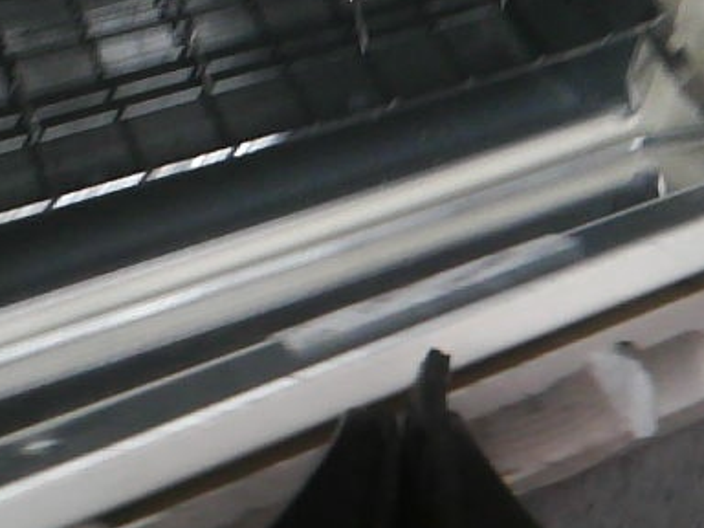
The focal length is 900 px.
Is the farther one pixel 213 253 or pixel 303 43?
pixel 303 43

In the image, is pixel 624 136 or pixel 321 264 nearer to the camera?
pixel 321 264

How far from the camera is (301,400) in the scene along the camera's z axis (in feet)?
0.661

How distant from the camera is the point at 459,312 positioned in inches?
8.18

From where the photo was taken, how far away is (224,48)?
0.320 meters

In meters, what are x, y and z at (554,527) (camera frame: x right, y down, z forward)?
(0.059, 0.077, 0.260)

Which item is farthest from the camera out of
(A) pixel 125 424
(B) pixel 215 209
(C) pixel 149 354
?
(B) pixel 215 209

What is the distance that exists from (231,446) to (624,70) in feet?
0.638

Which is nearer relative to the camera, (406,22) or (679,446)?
(679,446)

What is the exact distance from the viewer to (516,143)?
29.9cm

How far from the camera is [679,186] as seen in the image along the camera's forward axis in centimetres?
29.1

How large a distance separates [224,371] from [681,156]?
0.176 metres

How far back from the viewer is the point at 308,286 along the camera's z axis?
0.904 feet

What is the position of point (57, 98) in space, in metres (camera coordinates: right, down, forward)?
(-0.097, -0.055, 0.309)

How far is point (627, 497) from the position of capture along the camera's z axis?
0.264 m

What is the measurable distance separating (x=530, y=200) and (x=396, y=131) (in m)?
0.054

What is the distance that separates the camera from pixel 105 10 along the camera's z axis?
32.7cm

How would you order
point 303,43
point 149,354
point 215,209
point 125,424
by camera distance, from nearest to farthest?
point 125,424, point 149,354, point 215,209, point 303,43

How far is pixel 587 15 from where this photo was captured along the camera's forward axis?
0.317 m

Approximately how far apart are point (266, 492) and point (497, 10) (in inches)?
7.61

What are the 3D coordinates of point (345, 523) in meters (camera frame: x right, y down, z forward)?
(-0.001, 0.026, 0.089)

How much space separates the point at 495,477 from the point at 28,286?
0.210 metres

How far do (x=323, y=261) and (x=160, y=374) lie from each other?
59mm
